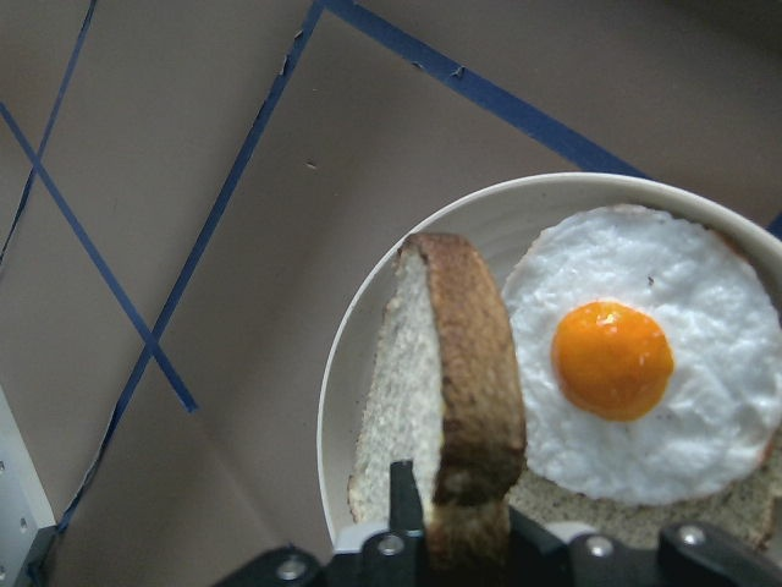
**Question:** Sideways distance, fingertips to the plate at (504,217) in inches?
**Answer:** Right: 1.1 in

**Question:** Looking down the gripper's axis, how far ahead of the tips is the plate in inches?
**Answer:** 2.4 in

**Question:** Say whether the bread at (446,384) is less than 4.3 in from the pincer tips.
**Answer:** Yes

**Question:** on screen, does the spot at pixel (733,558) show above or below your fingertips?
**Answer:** Below

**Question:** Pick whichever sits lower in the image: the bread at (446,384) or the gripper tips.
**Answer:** The gripper tips

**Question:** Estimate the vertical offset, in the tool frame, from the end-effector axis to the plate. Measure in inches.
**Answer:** Up: 3.1 in

